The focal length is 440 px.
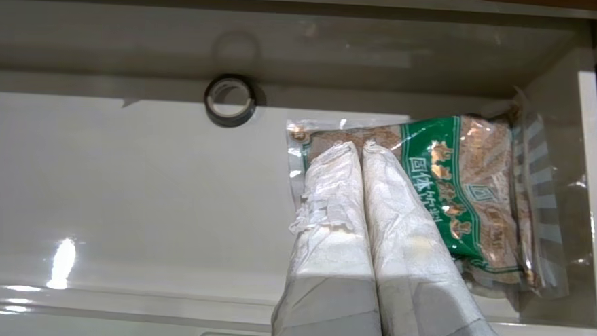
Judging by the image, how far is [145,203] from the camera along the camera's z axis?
52.7cm

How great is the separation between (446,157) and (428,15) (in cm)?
16.3

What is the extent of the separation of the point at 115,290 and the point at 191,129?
209 millimetres

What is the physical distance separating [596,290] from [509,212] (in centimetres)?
12.5

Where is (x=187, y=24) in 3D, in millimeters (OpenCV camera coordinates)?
(-109, -140, 436)

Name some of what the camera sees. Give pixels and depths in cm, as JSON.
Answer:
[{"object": "snack bag", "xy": [468, 189], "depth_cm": 46.8}]

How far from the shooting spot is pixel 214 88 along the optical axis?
54.4 cm

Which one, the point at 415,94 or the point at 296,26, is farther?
the point at 415,94

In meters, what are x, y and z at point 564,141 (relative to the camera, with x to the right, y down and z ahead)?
(0.255, -0.025, 0.403)

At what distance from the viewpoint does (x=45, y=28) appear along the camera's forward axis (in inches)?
18.39

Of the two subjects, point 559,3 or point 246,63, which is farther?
point 246,63

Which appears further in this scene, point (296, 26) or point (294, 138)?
point (294, 138)

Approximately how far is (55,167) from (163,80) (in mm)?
170

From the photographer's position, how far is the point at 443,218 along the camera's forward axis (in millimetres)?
431

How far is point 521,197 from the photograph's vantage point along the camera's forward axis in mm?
448

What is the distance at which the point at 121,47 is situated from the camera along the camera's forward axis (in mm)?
498

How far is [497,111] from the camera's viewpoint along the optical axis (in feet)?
1.602

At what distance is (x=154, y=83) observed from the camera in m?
0.570
